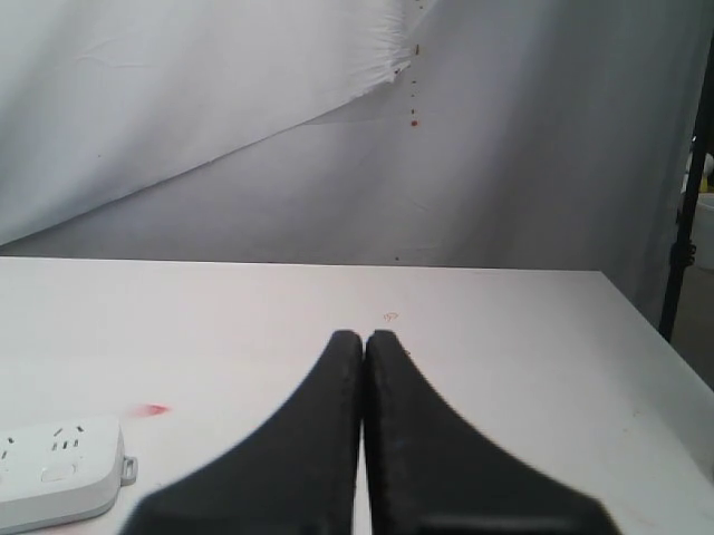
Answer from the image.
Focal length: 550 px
Which one is closer up, point (578, 455) or point (466, 368)? Answer: Going with point (578, 455).
From the camera, how far is point (710, 252)? Answer: The camera is 69.0cm from point (710, 252).
Estimate depth: point (295, 497). Answer: 5.6cm.
Roughly how far is point (295, 497) from point (710, 252) in the actual scene? Answer: Close to 77.5cm.
Say whether point (587, 232) is located less than 100cm from the camera that shot this. (yes/no) Answer: Yes
closest to cam between point (672, 515) and point (461, 298)? Answer: Closer: point (672, 515)
